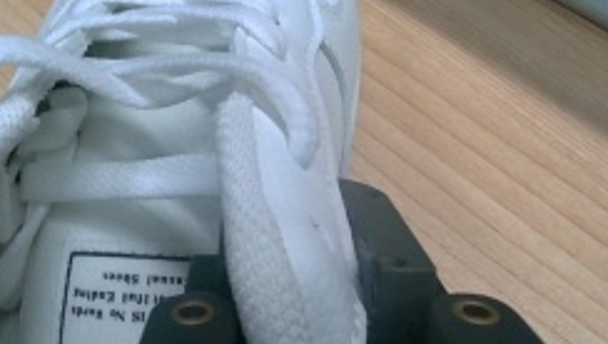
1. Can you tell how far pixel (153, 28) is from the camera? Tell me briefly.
The camera is 11.6 cm from pixel (153, 28).
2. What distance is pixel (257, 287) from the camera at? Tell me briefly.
Depth: 7.3 cm.
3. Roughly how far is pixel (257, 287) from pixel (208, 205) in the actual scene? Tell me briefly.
Somewhere around 2.9 cm.
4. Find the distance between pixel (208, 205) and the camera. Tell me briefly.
9.9 cm from the camera.
